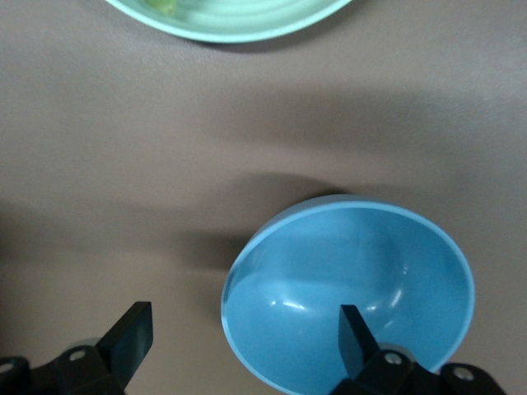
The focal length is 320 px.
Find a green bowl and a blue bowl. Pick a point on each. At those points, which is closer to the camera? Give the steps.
Green bowl: pixel (211, 20), depth ≈ 16.1 cm
Blue bowl: pixel (335, 250), depth ≈ 21.5 cm
Comparison: 16.1 < 21.5
Closer: green bowl
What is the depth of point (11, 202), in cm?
21.6
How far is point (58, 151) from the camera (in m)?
0.20
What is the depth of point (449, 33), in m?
0.17
